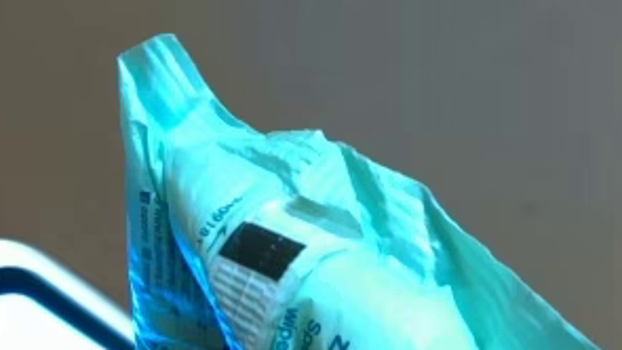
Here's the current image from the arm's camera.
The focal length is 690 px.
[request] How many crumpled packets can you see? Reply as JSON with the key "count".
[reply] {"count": 1}
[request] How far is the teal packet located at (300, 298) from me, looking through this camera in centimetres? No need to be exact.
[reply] About 8 cm
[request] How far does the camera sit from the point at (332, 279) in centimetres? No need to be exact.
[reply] About 8 cm
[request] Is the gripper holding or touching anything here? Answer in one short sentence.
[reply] I can't tell, because no gripper fingers are clearly visible in contact with anything.
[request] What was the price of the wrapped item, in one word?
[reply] Unknown
